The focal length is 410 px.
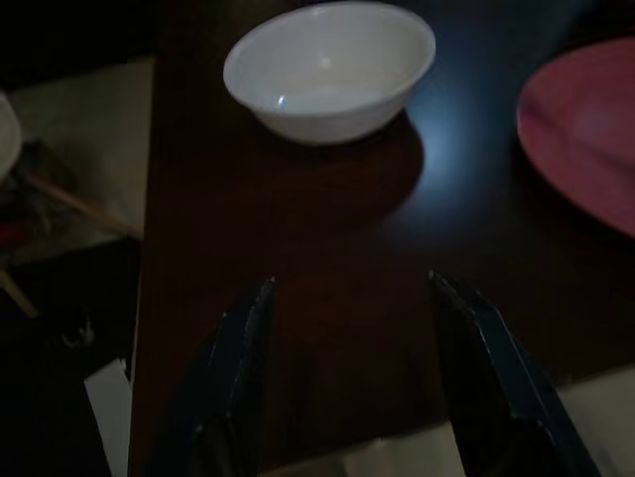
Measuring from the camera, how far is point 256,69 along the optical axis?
1.061 ft

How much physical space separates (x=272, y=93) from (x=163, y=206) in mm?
128

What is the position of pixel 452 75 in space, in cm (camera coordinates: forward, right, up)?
(32.8, 10.8, 13.3)

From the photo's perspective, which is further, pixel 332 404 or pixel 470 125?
pixel 470 125

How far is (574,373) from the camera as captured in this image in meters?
0.180

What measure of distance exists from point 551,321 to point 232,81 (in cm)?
25.6

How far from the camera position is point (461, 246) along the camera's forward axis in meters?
0.229

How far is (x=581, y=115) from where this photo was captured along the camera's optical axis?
270 millimetres

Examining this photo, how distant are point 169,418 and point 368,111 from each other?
228mm

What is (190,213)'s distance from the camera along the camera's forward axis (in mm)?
281

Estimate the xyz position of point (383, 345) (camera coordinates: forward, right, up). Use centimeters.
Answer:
(20.3, 3.2, -5.5)

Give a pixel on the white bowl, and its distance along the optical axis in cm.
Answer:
(333, 68), 34.1 cm

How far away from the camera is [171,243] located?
26.7 centimetres

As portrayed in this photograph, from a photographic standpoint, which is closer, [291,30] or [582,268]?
[582,268]

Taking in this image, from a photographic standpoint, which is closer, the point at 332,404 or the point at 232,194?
the point at 332,404

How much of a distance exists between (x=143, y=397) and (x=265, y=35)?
28.1 centimetres

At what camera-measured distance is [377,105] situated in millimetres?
255

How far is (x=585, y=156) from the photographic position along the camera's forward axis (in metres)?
0.250
